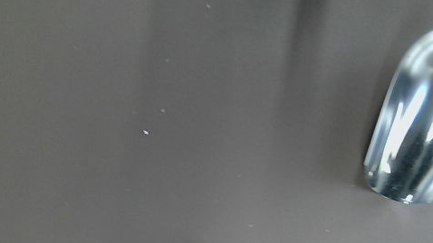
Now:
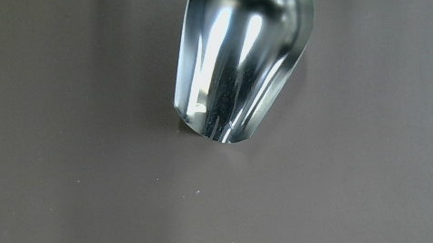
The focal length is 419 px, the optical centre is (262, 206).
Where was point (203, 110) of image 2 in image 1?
[387, 172]
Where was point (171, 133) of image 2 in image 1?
[346, 187]
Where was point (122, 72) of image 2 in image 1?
[307, 123]
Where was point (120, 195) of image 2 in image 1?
[289, 242]
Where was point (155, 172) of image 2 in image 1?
[326, 223]
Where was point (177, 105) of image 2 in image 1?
[366, 164]
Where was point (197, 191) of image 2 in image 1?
out of view
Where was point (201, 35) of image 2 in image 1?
[403, 101]
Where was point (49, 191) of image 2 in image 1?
[221, 232]
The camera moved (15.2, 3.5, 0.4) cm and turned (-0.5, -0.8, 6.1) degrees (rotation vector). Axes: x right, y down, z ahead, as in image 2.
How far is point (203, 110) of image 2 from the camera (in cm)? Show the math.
In image 1: (387, 172)
Lens distortion: small
Corrected for the turn = (387, 172) rotated by (0.5, 0.8, -6.1) degrees = (389, 155)
Parallax in x = 389 - 203 = 186 px
Pixels from centre = 389 - 262 = 127 px
Depth = (focal length · move right - pixels from centre · move ahead) / parallax = (419 · 15.2 - 127 · 0.4) / 186 = (6368.8 - 50.8) / 186 = 6318 / 186 = 34.0 cm
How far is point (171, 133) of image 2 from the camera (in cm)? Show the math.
In image 1: (346, 187)
Lens distortion: small
Corrected for the turn = (346, 187) rotated by (0.5, 0.8, -6.1) degrees = (349, 174)
Parallax in x = 349 - 171 = 178 px
Pixels from centre = 349 - 262 = 87 px
Depth = (focal length · move right - pixels from centre · move ahead) / parallax = (419 · 15.2 - 87 · 0.4) / 178 = (6368.8 - 34.8) / 178 = 6334 / 178 = 35.6 cm
